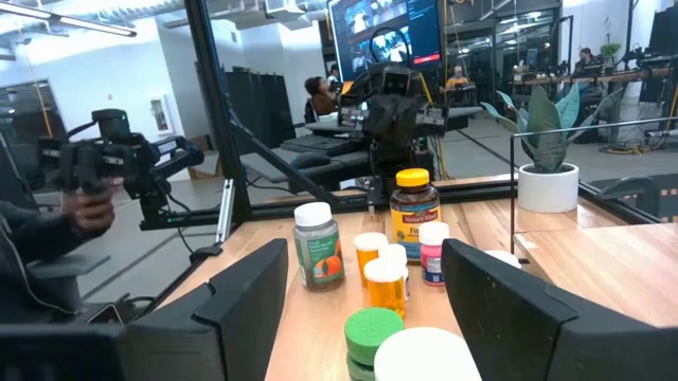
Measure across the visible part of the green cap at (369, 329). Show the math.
Real size ≈ 4.5 cm
Edge pixels: (349, 354), (387, 309)
Size in the image = √((387 - 349)² + (354 - 309)²) = 59 px
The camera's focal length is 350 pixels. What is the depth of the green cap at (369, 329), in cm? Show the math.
Depth = focal length · real size / size in the image = 350 · 4.5 / 59 = 26.7 cm
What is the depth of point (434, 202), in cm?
48.7
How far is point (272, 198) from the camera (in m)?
0.907
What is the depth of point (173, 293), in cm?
53.3
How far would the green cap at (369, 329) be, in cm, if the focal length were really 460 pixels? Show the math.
Depth = focal length · real size / size in the image = 460 · 4.5 / 59 = 35.1 cm
